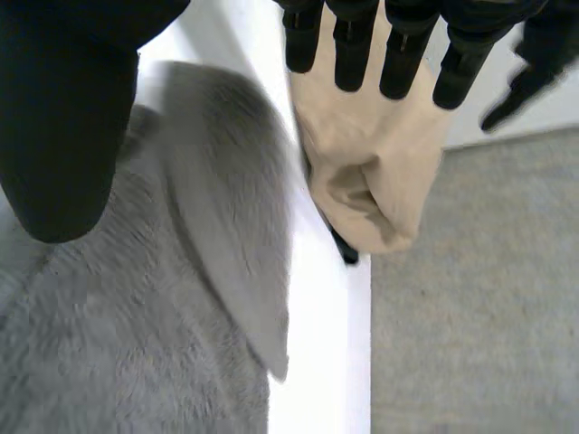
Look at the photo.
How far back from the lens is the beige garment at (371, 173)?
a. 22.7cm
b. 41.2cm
b
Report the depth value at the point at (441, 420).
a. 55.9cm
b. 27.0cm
a
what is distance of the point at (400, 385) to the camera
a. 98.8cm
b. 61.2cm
b
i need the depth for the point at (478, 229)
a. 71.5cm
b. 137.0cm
a
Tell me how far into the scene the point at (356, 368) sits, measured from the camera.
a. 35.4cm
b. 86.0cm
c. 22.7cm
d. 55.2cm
d
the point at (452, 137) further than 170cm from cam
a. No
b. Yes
a
